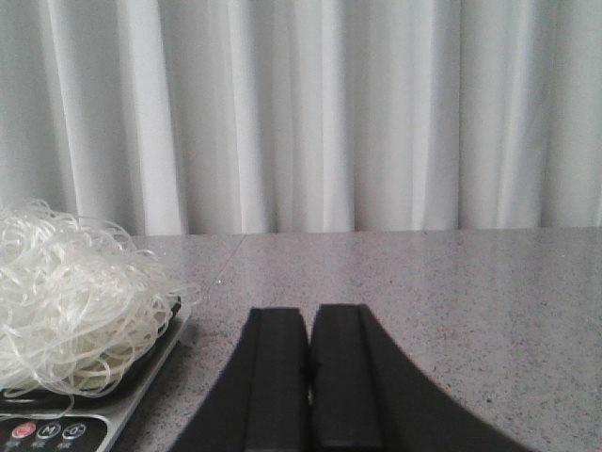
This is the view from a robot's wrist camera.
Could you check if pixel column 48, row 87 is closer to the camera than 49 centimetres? no
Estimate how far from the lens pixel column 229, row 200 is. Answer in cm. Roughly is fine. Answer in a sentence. The camera is 76 centimetres from pixel column 229, row 200.
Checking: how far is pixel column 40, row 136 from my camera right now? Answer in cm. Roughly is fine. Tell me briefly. Roughly 75 centimetres.
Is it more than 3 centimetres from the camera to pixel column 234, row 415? yes
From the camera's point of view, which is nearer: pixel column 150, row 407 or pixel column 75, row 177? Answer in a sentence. That's pixel column 150, row 407.
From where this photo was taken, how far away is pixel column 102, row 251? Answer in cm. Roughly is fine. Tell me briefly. 33 centimetres from the camera.
